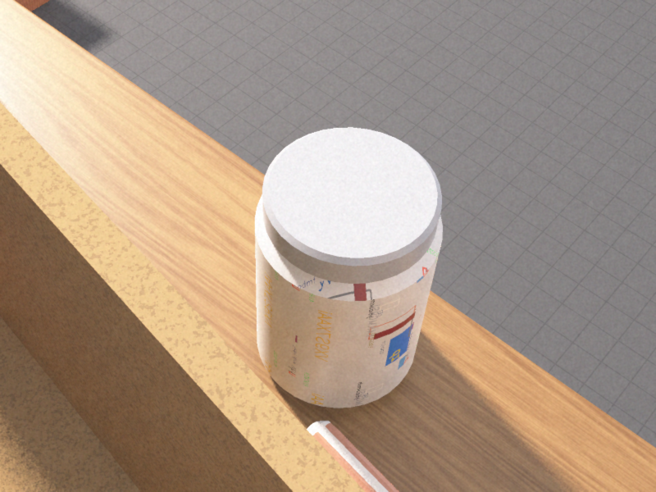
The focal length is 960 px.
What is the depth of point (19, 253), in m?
0.323
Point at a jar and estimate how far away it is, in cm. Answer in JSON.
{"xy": [344, 264], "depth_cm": 33.6}
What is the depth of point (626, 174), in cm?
139.0
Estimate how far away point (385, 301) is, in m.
0.353
